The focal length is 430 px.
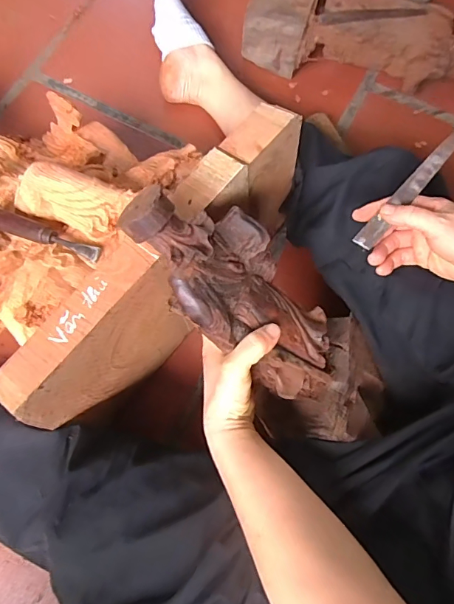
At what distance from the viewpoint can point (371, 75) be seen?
2.445 ft

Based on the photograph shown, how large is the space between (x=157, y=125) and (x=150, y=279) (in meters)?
0.441

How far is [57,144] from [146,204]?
0.341 meters

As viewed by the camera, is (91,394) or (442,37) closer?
(91,394)

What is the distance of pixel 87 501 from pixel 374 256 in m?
0.371

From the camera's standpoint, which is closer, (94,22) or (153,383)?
(153,383)

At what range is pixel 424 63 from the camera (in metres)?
0.652

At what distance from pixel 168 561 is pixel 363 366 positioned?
266 millimetres

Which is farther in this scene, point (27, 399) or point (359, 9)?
point (359, 9)

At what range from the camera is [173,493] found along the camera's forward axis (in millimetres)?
380

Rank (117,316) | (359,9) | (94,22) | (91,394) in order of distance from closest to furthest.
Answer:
(117,316), (91,394), (359,9), (94,22)

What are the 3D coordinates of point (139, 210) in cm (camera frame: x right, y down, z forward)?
(-7.1, -7.4, 34.6)

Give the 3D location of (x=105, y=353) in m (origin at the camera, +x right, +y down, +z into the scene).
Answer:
(-0.120, 0.051, 0.420)

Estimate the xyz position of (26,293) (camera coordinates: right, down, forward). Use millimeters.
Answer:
(-216, -9, 462)

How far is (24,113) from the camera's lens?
701 millimetres

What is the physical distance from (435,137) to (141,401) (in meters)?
0.632

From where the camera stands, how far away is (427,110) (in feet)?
2.394

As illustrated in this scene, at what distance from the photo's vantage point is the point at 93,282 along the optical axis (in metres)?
0.388

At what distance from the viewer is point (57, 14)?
30.53 inches

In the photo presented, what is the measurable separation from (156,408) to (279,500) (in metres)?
0.241

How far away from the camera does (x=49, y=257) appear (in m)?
0.458

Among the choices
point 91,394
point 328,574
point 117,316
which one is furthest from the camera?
point 91,394

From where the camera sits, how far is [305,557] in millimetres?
296
